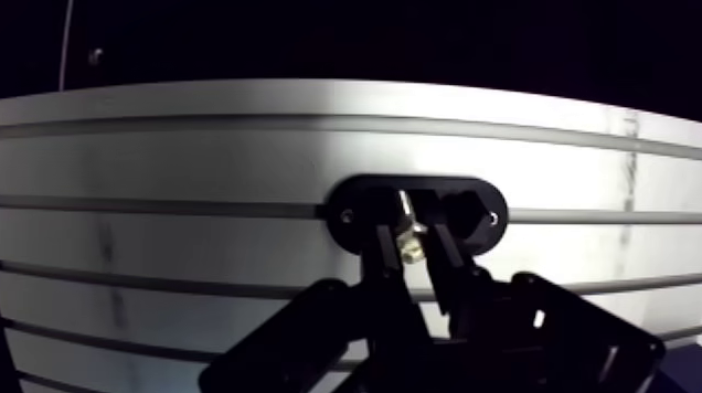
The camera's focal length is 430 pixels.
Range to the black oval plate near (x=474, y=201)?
22.9cm.
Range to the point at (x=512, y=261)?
24.7cm.
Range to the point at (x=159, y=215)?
23.5cm.
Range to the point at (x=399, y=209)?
19.8cm.
